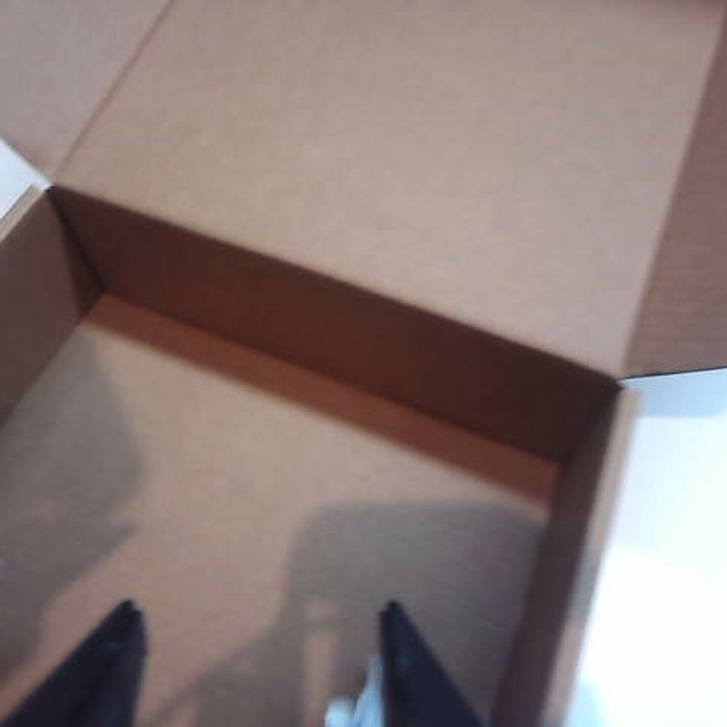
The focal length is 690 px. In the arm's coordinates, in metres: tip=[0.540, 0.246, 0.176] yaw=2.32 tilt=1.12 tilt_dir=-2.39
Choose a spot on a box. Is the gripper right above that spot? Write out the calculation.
Box: pixel (264, 379)
Going straight down, the gripper lands at: (305, 721)
Gap right in the picture ≈ -0.020 m
Gap up in the picture ≈ 0.114 m
Picture right, in the arm's axes = (cos(yaw), sin(yaw)) = (cos(2.32), sin(2.32)) = (-0.681, 0.732)
Picture up, in the arm's axes = (-sin(yaw), cos(yaw)) = (-0.732, -0.681)
Move = gap right · picture right + gap up · picture up = -0.020 · (-0.681, 0.732) + 0.114 · (-0.732, -0.681) = (-0.070, -0.092) m
Target = tip + move = (0.540, 0.246) + (-0.070, -0.092) = (0.470, 0.154) m
Length of the move = √((-0.070)² + (-0.092)²) = 0.116 m
Lined up (within 0.02 m)? 0.116 ≥ 0.02, so no
